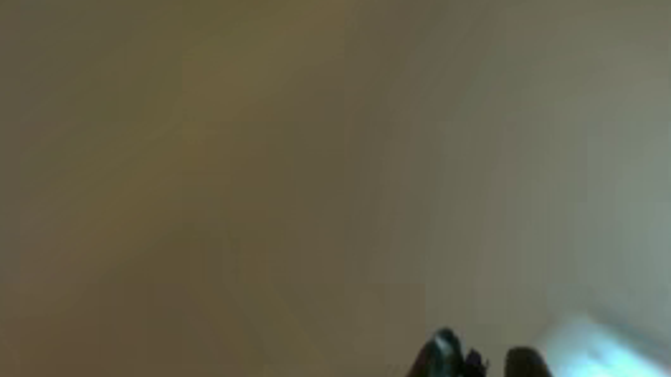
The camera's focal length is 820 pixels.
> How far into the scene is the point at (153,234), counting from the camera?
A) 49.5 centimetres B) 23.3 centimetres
A)
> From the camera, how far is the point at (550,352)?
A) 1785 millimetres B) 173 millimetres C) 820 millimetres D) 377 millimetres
D)
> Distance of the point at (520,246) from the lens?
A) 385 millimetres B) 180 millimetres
A)
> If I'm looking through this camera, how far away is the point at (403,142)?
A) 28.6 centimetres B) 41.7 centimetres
B)
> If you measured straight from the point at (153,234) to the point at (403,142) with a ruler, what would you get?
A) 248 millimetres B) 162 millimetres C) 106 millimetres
B)
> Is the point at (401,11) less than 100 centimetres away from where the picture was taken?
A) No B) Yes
B)
